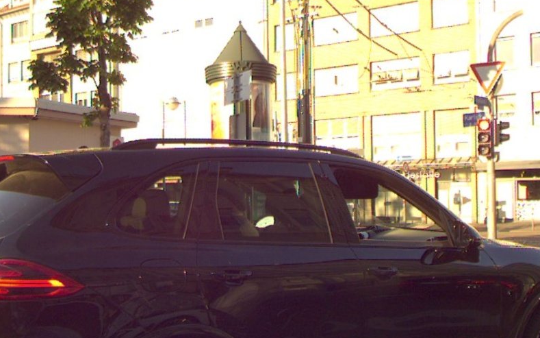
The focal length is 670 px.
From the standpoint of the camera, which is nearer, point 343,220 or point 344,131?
point 343,220

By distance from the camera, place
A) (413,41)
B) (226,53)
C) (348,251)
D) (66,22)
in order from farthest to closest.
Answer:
(413,41) > (226,53) > (66,22) > (348,251)

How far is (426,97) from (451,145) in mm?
3011

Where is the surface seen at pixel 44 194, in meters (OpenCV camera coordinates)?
(-0.99, 0.11, 2.87)

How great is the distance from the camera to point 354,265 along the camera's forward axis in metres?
3.63

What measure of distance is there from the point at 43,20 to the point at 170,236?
25.6ft

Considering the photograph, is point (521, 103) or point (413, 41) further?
point (413, 41)

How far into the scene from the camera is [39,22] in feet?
32.6

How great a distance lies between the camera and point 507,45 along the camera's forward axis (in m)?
42.5

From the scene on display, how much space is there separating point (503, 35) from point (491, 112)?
15.1 feet

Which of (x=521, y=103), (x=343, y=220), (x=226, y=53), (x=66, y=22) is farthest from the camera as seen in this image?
(x=521, y=103)

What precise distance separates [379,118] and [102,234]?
130 feet

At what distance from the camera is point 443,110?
3997cm

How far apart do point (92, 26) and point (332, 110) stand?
1330 inches

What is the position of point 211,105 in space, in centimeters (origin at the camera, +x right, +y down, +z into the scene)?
(-139, -140, 1562)

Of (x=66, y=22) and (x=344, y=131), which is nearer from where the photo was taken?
(x=66, y=22)

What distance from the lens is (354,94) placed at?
4228 cm

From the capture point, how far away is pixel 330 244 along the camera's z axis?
12.7 feet

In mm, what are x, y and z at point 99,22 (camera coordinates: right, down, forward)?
(-2715, -2242, 10505)

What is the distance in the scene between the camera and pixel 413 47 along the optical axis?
40638 millimetres

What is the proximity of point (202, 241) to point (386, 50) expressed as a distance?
39.4m

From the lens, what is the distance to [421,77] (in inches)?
1591

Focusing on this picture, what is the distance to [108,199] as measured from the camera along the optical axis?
3054mm
